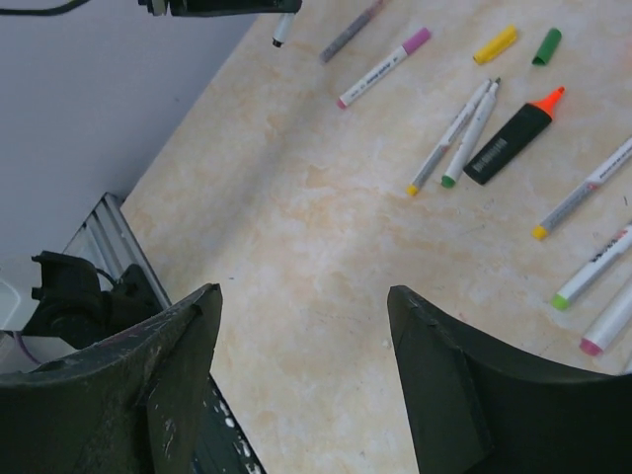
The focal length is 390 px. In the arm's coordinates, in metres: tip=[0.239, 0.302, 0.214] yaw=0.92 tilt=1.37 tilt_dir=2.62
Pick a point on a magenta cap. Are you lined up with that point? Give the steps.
Magenta cap: at (411, 44)
Spot straight below the gripper: (442, 362)
Offset right in the image ~ 0.022 m, ignoring height (the point only appears left of the landing spot because of the viewpoint)
Offset up in the image ~ 0.326 m
Image right, in the arm's axes = (cos(yaw), sin(yaw)) = (cos(0.92), sin(0.92)) = (0.606, 0.796)
Image up, in the arm's axes = (-sin(yaw), cos(yaw)) = (-0.796, 0.606)
Move = offset right * image right + offset up * image up = 0.022 * (0.606, 0.796) + 0.326 * (-0.796, 0.606) = (-0.246, 0.215) m
New position = tip + move = (0.239, 0.302) + (-0.246, 0.215) = (-0.007, 0.517) m
Length of the move = sqrt((-0.246)**2 + 0.215**2) = 0.327 m
Lined up (within 0.02 m)? 0.327 >= 0.02, so no
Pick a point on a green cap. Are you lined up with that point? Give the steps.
Green cap: at (549, 44)
Spot straight below the gripper: (442, 362)
Offset right in the image ~ 0.137 m
Offset up in the image ~ 0.251 m
Image right, in the arm's axes = (cos(yaw), sin(yaw)) = (cos(0.92), sin(0.92)) = (0.606, 0.796)
Image up, in the arm's axes = (-sin(yaw), cos(yaw)) = (-0.796, 0.606)
Move = offset right * image right + offset up * image up = 0.137 * (0.606, 0.796) + 0.251 * (-0.796, 0.606) = (-0.117, 0.261) m
New position = tip + move = (0.239, 0.302) + (-0.117, 0.261) = (0.122, 0.563) m
Length of the move = sqrt((-0.117)**2 + 0.261**2) = 0.286 m
Lined up (within 0.02 m)? 0.286 >= 0.02, so no
